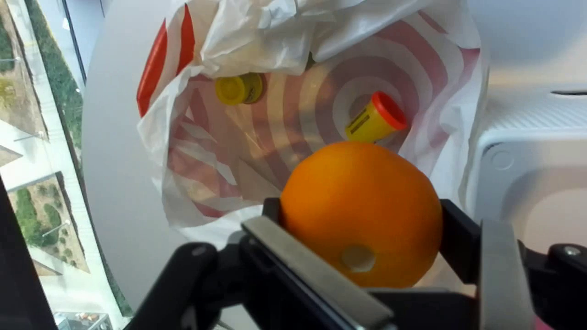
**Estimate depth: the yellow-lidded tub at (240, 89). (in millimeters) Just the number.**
395

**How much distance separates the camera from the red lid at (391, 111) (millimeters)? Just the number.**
349

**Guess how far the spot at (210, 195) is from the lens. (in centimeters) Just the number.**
32.6

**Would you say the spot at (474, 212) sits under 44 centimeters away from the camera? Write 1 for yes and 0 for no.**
1

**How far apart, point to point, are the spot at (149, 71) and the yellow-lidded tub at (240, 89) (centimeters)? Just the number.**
10.1

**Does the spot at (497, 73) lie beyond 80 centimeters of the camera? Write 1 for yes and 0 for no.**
0

